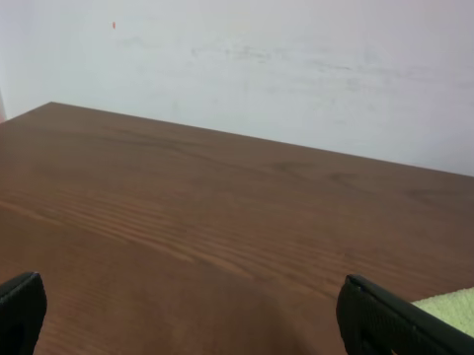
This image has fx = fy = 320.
Tell me how much farther the gripper must advance to line up with the green cloth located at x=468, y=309.
A) 24.4 cm B) 5.0 cm C) 14.4 cm D) 8.5 cm
=> C
The green cloth — how much sideways and how much up or down to line up?
A) left by 26.3 cm, down by 17.1 cm B) left by 26.3 cm, up by 17.1 cm C) right by 26.3 cm, down by 17.1 cm D) right by 26.3 cm, up by 17.1 cm
=> C
